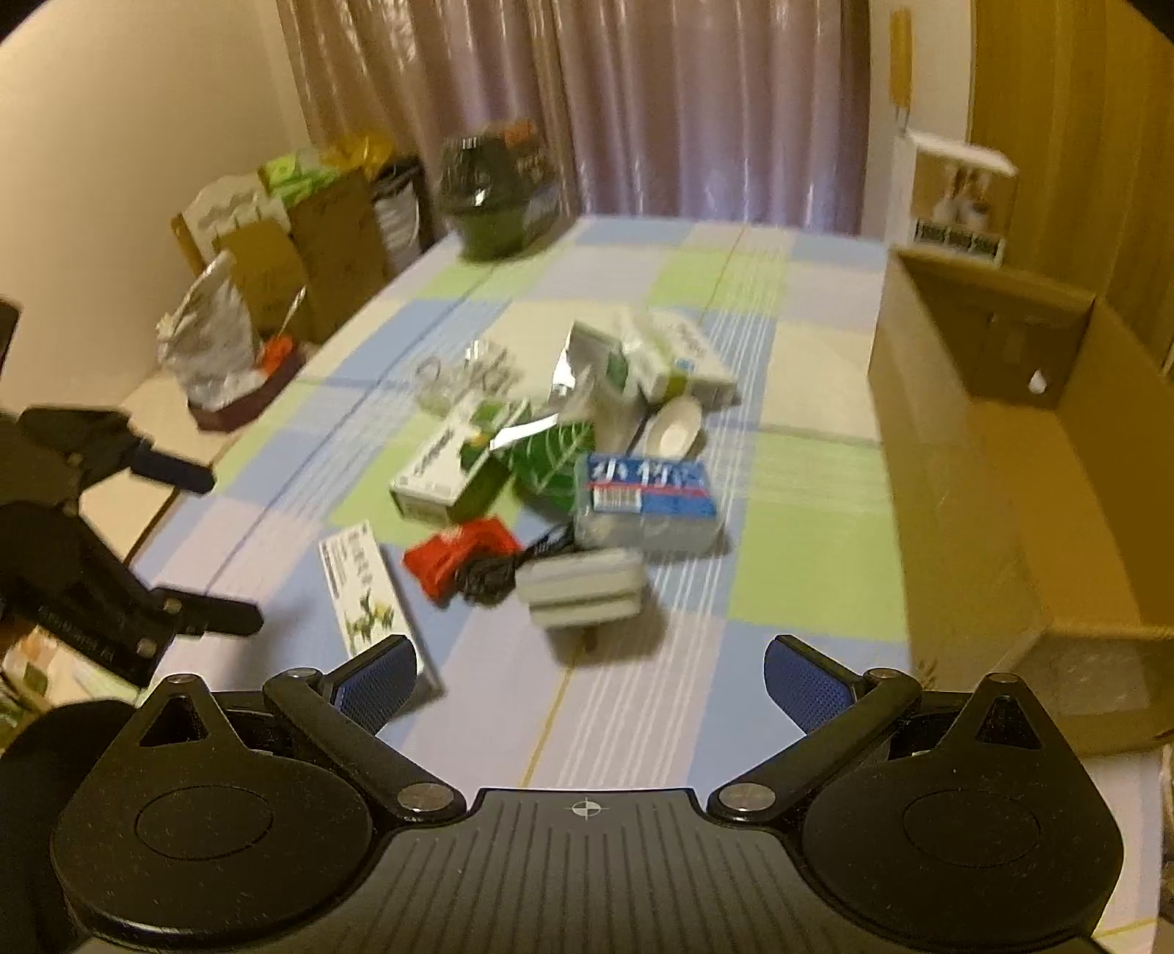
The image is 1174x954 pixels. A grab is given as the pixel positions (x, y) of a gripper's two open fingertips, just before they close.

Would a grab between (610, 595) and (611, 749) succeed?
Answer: No

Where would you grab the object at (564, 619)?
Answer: [[508, 603], [666, 596]]

